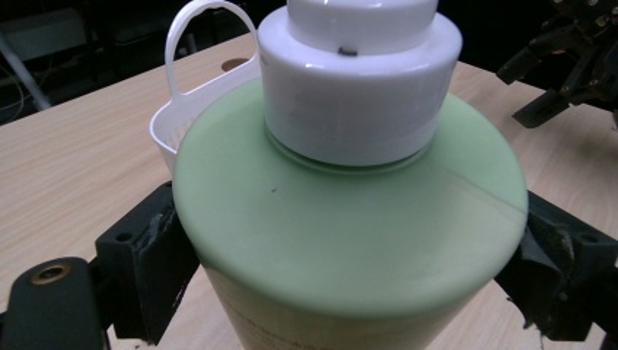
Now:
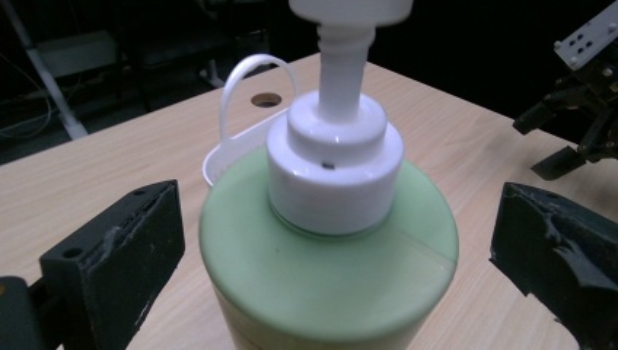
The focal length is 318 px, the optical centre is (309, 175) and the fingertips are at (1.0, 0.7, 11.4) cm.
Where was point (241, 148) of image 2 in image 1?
[196, 104]
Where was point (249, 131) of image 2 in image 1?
[206, 86]
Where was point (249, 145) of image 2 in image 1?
[207, 99]
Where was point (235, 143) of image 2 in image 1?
[189, 99]
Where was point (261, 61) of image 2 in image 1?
[209, 5]
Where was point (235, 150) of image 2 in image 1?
[189, 108]
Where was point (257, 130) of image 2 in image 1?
[214, 84]
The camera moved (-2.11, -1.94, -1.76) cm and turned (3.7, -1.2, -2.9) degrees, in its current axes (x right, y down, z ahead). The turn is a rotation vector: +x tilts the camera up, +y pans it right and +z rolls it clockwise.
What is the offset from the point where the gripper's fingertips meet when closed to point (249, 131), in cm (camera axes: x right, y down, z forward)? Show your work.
In image 1: (206, 86)
Lens distortion: small
Without the rotation = (206, 86) rotated by (-3.7, 1.2, 2.9) degrees = (219, 103)
Shift in x = 219 - 249 = -30 px
Pixels from centre = 219 - 309 = -90 px
Depth = (focal length · move right - pixels from centre · move ahead) / shift = (318 · (-2.11) - (-90) · (-1.76)) / (-30) = (-670.98 - 158.4) / (-30) = -829.38 / (-30) = 27.6 cm
Right of the camera = (x - centre x) · depth / focal length = (249 - 309) · 27.6 / 318 = -5.2 cm
Down from the camera = (y - centre y) · depth / focal length = (131 - 175) · 27.6 / 318 = -3.8 cm
From the fingertips = (right, down, depth) - fingertips = (-5.2, -3.8, 27.6) - (1.0, 0.7, 11.4) = (-6.2, -4.5, 16.2) cm
Would the fingertips close on that exact spot? no
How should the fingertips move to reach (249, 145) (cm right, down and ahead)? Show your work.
In image 1: (207, 99)
Lens distortion: small
Without the rotation = (207, 99) rotated by (-3.7, 1.2, 2.9) degrees = (219, 116)
Shift in x = 219 - 249 = -30 px
Pixels from centre = 219 - 309 = -90 px
Depth = (focal length · move right - pixels from centre · move ahead) / shift = (318 · (-2.11) - (-90) · (-1.76)) / (-30) = (-670.98 - 158.4) / (-30) = -829.38 / (-30) = 27.6 cm
Right of the camera = (x - centre x) · depth / focal length = (249 - 309) · 27.6 / 318 = -5.2 cm
Down from the camera = (y - centre y) · depth / focal length = (145 - 175) · 27.6 / 318 = -2.6 cm
From the fingertips = (right, down, depth) - fingertips = (-5.2, -2.6, 27.6) - (1.0, 0.7, 11.4) = (-6.2, -3.3, 16.2) cm
Would the fingertips close on that exact spot? no
